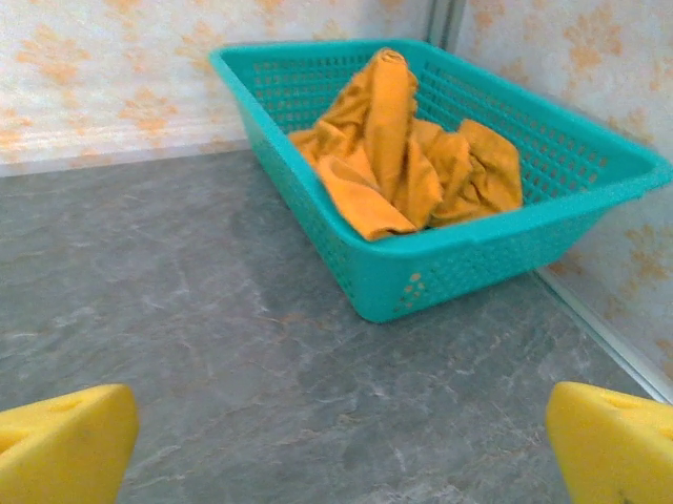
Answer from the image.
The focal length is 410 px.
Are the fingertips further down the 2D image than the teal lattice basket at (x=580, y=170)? Yes.
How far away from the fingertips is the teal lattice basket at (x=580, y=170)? About 32.4 centimetres.
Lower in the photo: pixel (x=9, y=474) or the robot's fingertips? Pixel (x=9, y=474).
